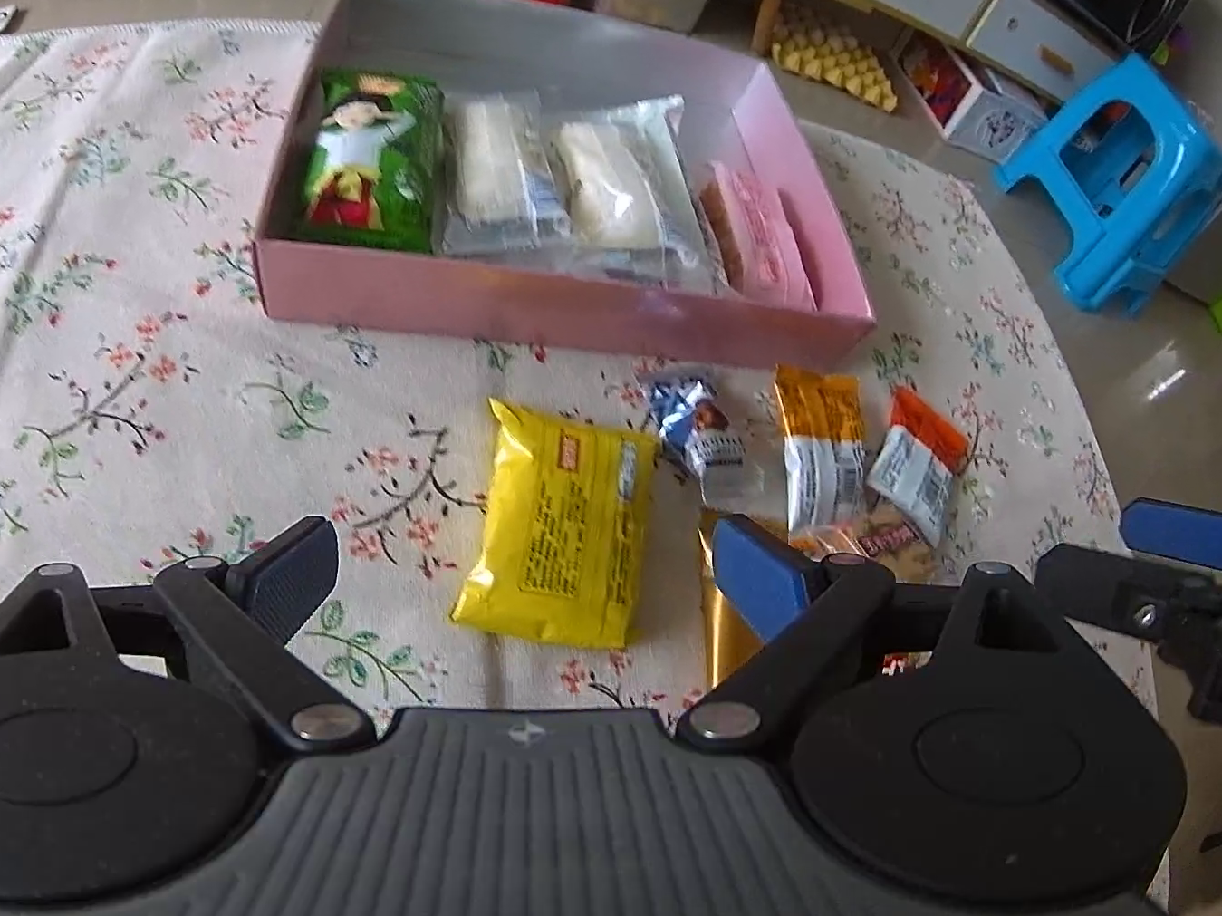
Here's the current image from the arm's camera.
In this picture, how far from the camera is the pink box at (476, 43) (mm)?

roughly 347 millimeters

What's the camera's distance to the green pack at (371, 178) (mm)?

roughly 231 millimeters

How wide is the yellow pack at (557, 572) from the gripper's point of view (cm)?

roughly 5.3 centimeters

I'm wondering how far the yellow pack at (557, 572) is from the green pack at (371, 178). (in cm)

roughly 14.8 centimeters

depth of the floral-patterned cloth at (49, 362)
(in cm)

roughly 21.3 centimeters

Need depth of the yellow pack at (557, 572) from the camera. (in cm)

roughly 20.1 centimeters

